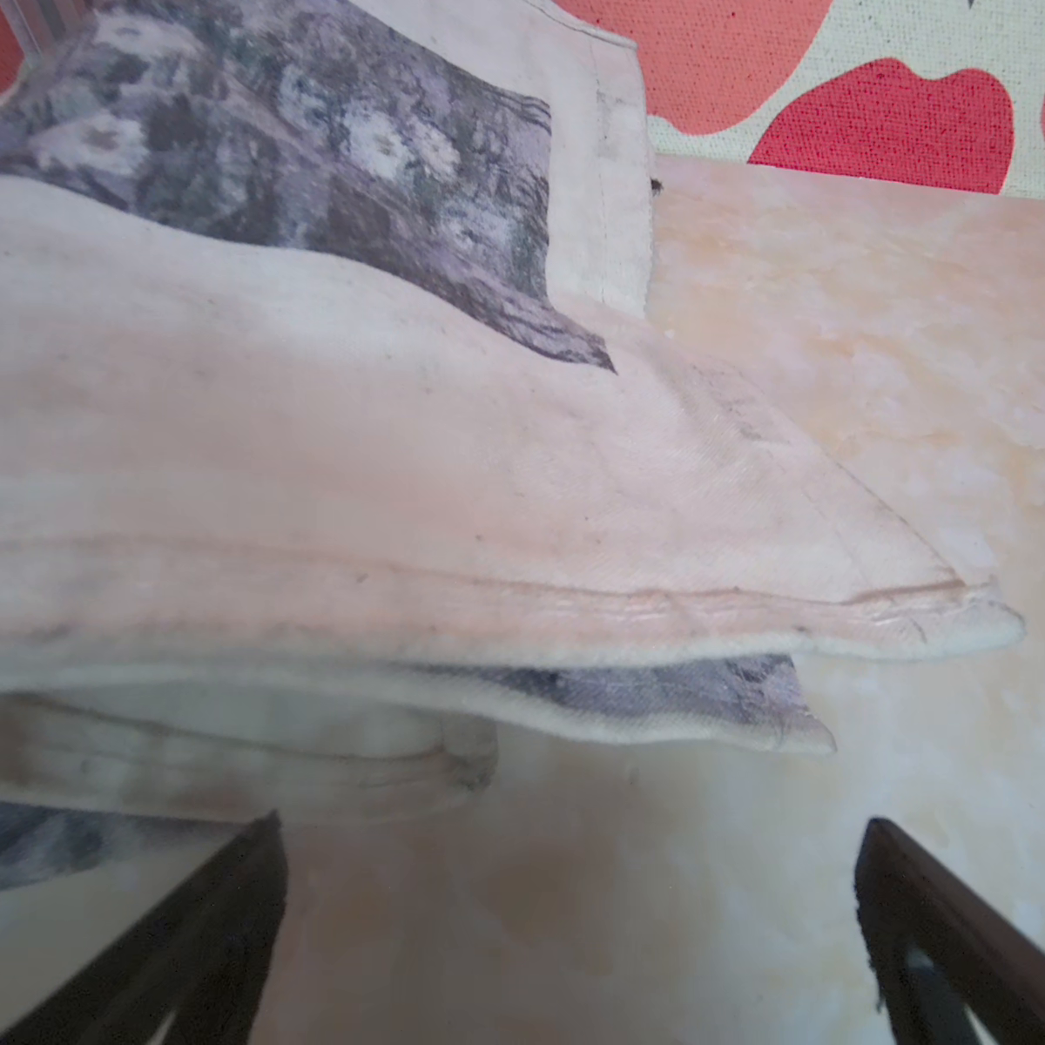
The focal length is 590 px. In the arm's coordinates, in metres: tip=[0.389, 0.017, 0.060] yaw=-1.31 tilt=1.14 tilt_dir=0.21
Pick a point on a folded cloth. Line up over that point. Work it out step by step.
Folded cloth: pixel (292, 471)
Going straight down, the gripper lands at: (550, 888)
Offset right in the picture ≈ -0.045 m
Offset up in the picture ≈ 0.039 m
Picture right, in the arm's axes = (cos(yaw), sin(yaw)) = (cos(-1.31), sin(-1.31)) = (0.258, -0.966)
Picture up, in the arm's axes = (-sin(yaw), cos(yaw)) = (0.966, 0.258)
Move = offset right · picture right + offset up · picture up = -0.045 · (0.258, -0.966) + 0.039 · (0.966, 0.258) = (0.026, 0.054) m
Target = tip + move = (0.389, 0.017) + (0.026, 0.054) = (0.415, 0.071) m
Length of the move = √(0.026² + 0.054²) = 0.060 m
Lined up before the move (within 0.02 m)? 0.060 ≥ 0.02, so no
